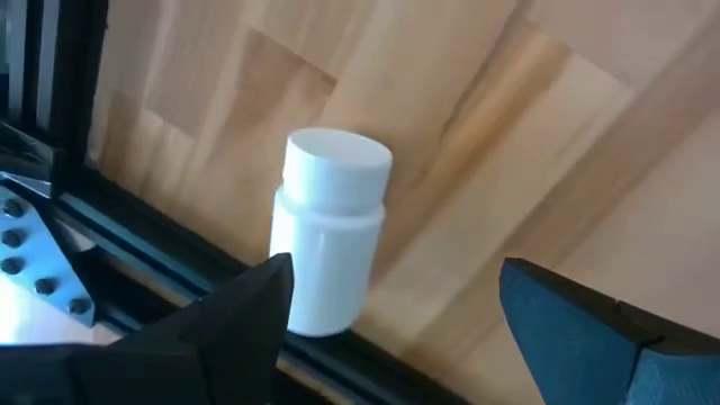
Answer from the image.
**Question:** Distance from the jaw tips to the white pill bottle at (327, 230) along the approach axis?
**Answer:** 1.2cm.

**Question:** Left or right of the gripper: the white pill bottle at (327, 230)?
**Answer:** Left.

**Question:** Using the camera on my hand, how far up or down is the white pill bottle at (327, 230) from where I point?
**Answer:** Up: 0.8cm.

**Question:** Which direction, left or right, aligns the end effector with the black frame rail at (134, 243)?
**Answer:** Left.

